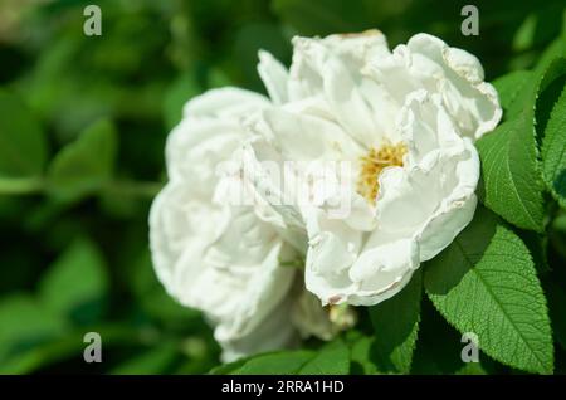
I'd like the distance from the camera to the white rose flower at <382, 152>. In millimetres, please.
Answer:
I'd estimate 336 mm.
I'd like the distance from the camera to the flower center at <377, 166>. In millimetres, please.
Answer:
I'd estimate 334 mm.
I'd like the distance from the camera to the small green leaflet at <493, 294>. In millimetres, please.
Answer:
I'd estimate 299 mm.
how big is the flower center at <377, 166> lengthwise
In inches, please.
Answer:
It's 0.7 in long.
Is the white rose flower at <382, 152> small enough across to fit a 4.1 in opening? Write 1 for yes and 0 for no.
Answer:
1
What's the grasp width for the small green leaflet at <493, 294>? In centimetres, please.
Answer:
Roughly 2.4 cm.
